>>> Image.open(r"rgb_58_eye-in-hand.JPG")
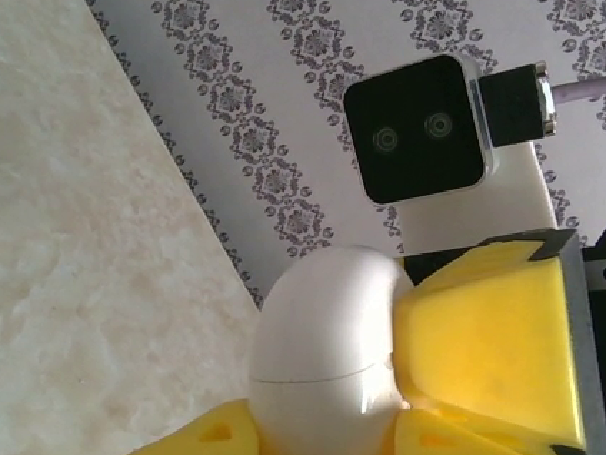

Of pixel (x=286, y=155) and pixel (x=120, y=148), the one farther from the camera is pixel (x=286, y=155).
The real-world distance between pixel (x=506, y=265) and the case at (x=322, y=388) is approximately 4.7 centimetres.
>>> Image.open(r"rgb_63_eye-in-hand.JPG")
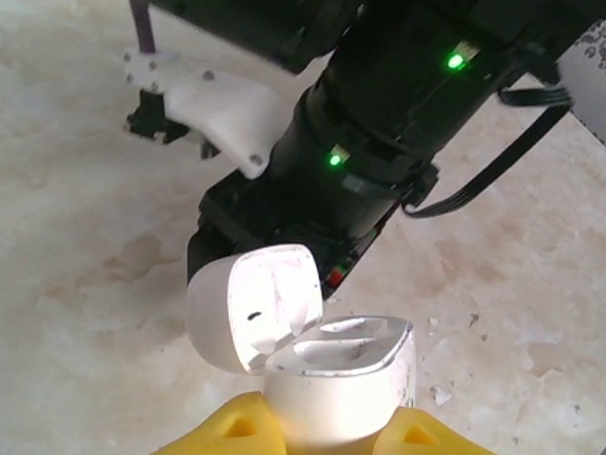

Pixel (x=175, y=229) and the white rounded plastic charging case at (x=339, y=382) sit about 31.0 centimetres from each other.
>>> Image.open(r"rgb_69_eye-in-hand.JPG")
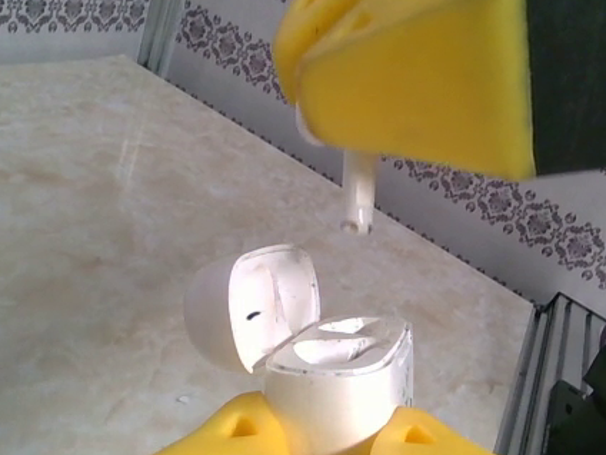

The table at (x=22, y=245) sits 46.4 centimetres from the camera.
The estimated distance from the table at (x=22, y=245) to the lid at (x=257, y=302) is 42.9 centimetres.
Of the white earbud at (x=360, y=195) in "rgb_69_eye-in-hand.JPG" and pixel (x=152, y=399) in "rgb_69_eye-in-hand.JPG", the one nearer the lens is the white earbud at (x=360, y=195) in "rgb_69_eye-in-hand.JPG".
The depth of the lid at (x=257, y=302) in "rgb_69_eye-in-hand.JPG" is 9.6 centimetres.
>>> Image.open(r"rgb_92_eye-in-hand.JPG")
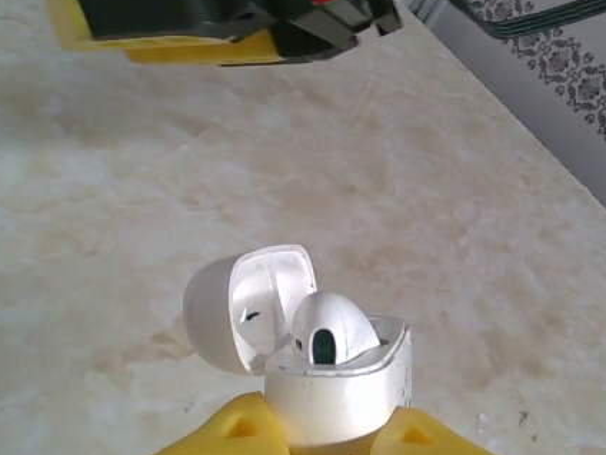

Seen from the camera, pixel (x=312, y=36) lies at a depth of 19.9 centimetres.
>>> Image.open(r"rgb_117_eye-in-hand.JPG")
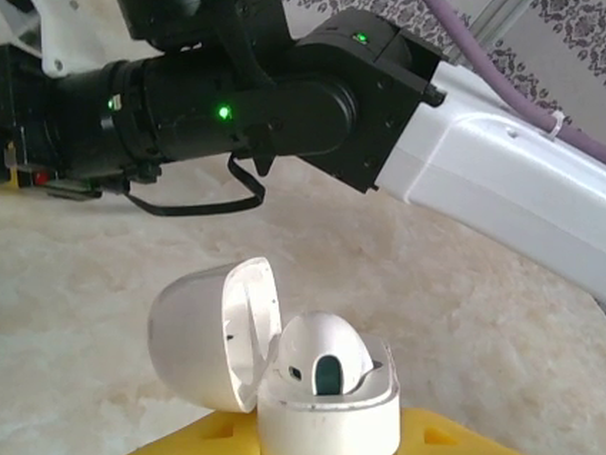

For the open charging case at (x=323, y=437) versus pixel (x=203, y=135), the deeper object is pixel (x=203, y=135).
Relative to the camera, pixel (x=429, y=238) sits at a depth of 61.1 centimetres.
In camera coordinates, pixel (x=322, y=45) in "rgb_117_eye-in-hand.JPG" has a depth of 23.7 centimetres.
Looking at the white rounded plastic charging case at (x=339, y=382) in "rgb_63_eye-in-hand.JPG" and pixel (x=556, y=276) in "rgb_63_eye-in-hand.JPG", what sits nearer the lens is the white rounded plastic charging case at (x=339, y=382) in "rgb_63_eye-in-hand.JPG".
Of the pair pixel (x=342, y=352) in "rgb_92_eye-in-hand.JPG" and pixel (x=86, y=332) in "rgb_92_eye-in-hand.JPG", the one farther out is pixel (x=86, y=332) in "rgb_92_eye-in-hand.JPG".
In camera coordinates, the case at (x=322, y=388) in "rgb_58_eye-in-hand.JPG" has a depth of 8.3 centimetres.
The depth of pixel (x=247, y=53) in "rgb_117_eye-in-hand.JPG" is 25.1 centimetres.
